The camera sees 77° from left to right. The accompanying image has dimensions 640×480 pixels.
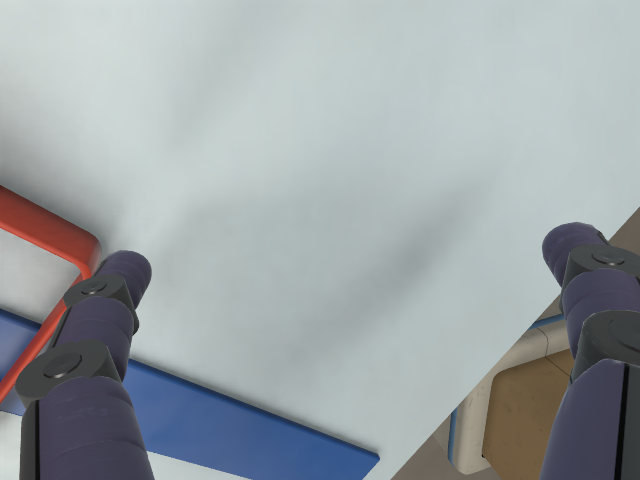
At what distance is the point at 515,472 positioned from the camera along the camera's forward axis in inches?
22.63

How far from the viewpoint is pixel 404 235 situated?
0.788ft

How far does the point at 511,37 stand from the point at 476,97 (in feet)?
0.11

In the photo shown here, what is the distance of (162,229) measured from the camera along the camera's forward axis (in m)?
0.19

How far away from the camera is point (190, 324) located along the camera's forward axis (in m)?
0.22

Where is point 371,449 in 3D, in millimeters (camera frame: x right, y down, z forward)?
(39, 160, 308)

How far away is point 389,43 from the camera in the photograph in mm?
194

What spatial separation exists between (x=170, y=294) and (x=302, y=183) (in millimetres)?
89

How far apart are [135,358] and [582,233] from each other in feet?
0.69

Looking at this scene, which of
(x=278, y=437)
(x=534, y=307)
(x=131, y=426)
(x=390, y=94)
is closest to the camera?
(x=131, y=426)

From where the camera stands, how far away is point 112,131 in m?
0.17

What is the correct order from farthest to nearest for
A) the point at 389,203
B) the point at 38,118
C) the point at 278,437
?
1. the point at 278,437
2. the point at 389,203
3. the point at 38,118

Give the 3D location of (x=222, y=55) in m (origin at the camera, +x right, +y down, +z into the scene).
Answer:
(-0.042, -0.079, 0.173)

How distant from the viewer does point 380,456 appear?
1.032 feet

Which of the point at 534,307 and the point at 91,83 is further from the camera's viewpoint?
the point at 534,307

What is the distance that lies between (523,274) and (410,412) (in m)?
0.13

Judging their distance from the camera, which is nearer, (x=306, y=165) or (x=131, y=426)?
(x=131, y=426)

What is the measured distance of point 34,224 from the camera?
0.16m

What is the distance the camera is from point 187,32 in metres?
0.17

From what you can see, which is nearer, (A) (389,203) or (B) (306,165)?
(B) (306,165)

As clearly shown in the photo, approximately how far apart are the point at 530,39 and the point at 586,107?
0.06m

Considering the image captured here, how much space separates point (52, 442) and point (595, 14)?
0.30m

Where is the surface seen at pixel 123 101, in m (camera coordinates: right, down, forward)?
(-0.082, -0.058, 0.168)
